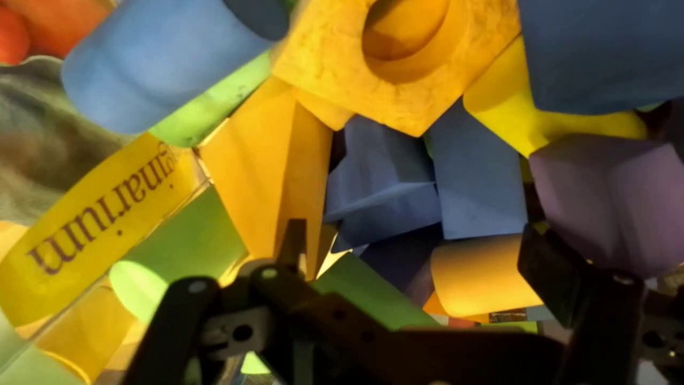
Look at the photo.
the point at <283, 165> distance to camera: 16.4 centimetres
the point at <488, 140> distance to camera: 17.4 centimetres
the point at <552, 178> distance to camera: 13.7 centimetres
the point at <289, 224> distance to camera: 14.7 centimetres
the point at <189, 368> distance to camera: 8.1 centimetres
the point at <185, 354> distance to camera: 8.2 centimetres
